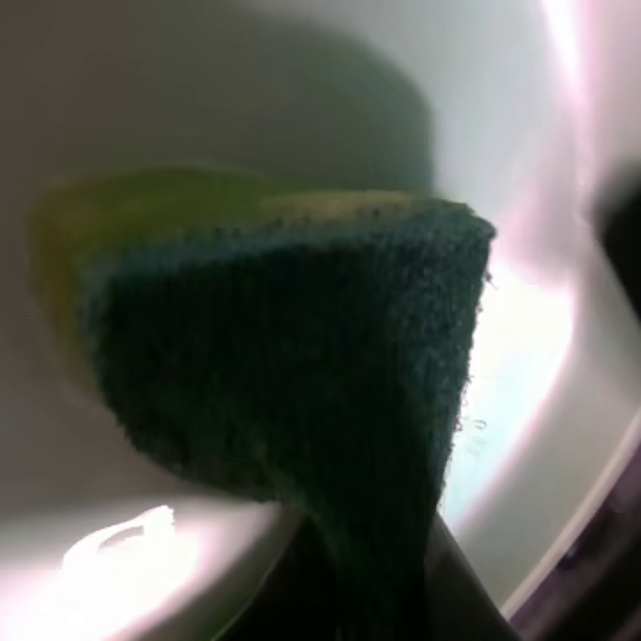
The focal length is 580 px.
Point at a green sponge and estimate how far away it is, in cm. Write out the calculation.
Position in the image: (296, 357)
Edges: (73, 376), (456, 426)
Size in pixels = √((456 − 73)² + (426 − 376)²) = 386 px
Physical size ≈ 5.1 cm
Depth = focal length × physical size ÷ size in pixels = 580 × 5.1 ÷ 386 = 7.7 cm
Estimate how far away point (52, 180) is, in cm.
6.1
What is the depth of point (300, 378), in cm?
7.3
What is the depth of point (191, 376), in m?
0.07
